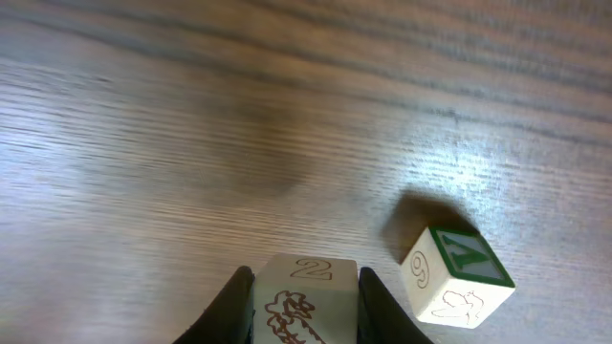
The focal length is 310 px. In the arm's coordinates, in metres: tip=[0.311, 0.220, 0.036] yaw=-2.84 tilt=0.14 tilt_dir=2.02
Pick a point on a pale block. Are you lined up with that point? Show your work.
Pale block: pixel (307, 287)
Spot straight below the gripper: (302, 284)
Error right in the image ≈ 0.001 m
Error up in the image ≈ 0.012 m
Image right, in the arm's axes = (cos(yaw), sin(yaw)) = (cos(-2.84), sin(-2.84)) = (-0.955, -0.297)
Image up, in the arm's axes = (-sin(yaw), cos(yaw)) = (0.297, -0.955)
Move = error right * image right + error up * image up = 0.001 * (-0.955, -0.297) + 0.012 * (0.297, -0.955) = (0.003, -0.012) m
New position = tip + move = (0.311, 0.220) + (0.003, -0.012) = (0.314, 0.208) m
Distance to move = sqrt(0.003^2 + (-0.012)^2) = 0.012 m
Lined up (within 0.02 m)? 0.012 < 0.02, so yes
